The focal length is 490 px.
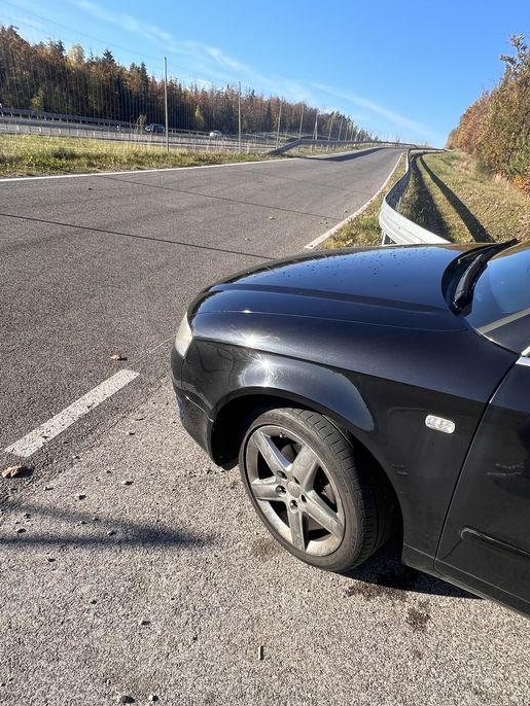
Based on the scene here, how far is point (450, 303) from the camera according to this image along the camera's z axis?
6.37ft

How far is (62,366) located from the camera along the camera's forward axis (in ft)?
12.0

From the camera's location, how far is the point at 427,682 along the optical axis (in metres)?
1.58

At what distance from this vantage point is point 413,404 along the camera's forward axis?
1.58 meters

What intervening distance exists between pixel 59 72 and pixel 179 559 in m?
76.5

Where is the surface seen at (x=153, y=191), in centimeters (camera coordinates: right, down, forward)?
(-275, -398, 1321)

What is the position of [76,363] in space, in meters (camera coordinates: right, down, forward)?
(-1.36, 0.09, 3.72)

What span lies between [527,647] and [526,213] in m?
14.3

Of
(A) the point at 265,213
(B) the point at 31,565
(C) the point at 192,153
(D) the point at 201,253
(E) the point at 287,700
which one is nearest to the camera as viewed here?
(E) the point at 287,700

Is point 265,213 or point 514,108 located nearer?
point 265,213

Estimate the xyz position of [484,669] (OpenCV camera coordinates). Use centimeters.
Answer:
(80, 115, 163)

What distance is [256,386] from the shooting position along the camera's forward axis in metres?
1.99

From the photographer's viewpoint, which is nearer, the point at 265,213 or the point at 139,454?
the point at 139,454

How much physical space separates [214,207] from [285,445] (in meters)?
10.7

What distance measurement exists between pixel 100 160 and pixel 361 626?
19.5 metres

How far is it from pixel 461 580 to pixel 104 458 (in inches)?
74.4

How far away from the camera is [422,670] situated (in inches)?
63.7

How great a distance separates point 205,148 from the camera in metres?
42.6

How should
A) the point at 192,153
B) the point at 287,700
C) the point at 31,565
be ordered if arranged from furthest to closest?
the point at 192,153 > the point at 31,565 > the point at 287,700

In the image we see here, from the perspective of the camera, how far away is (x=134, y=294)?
535 centimetres

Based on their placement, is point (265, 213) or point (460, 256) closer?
point (460, 256)

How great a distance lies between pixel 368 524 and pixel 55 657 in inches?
46.5

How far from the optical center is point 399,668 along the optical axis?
1.63 m
